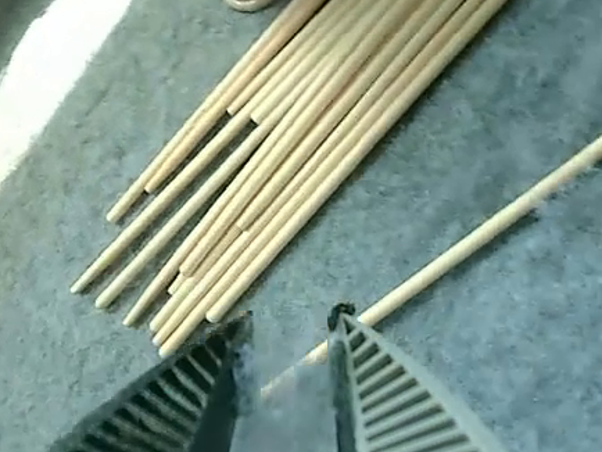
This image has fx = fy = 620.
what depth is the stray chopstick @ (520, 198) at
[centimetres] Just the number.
20.6
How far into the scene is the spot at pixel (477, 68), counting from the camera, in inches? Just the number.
8.9
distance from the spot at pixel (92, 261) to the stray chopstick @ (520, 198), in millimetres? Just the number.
193
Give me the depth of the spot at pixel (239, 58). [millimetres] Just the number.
278
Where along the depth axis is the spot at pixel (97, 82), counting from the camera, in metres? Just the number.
0.319
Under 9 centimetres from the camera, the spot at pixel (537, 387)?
No.
